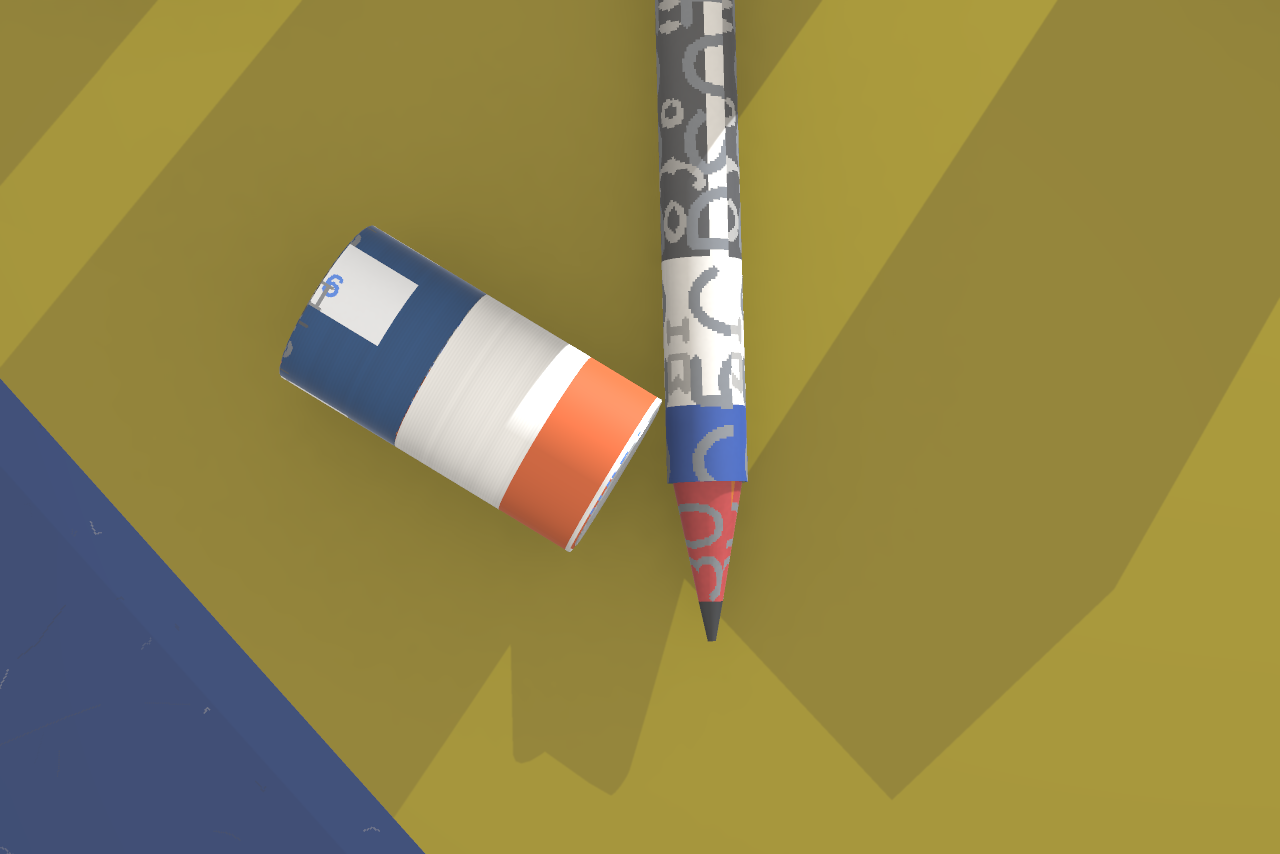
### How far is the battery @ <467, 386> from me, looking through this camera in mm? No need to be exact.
328 millimeters

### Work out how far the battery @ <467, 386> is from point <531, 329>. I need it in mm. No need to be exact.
14 millimeters

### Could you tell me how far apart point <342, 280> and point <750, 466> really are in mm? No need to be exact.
69 millimeters

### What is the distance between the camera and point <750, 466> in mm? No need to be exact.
353 millimeters

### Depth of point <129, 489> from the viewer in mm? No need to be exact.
353 millimeters

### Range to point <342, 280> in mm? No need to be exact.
329 millimeters

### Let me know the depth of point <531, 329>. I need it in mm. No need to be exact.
336 millimeters

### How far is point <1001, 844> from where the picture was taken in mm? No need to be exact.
350 millimeters

